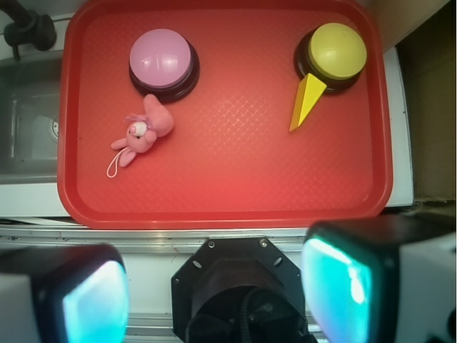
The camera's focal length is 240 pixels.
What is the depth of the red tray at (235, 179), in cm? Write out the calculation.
Actual size ≈ 41.9 cm
Edges: (60, 114), (388, 114)
Size in pixels = 388 - 60 = 328 px
Depth = focal length × actual size / size in pixels = 240 × 41.9 / 328 = 30.7 cm
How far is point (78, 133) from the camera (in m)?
0.296
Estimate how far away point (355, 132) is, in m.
0.300
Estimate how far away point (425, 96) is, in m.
0.278
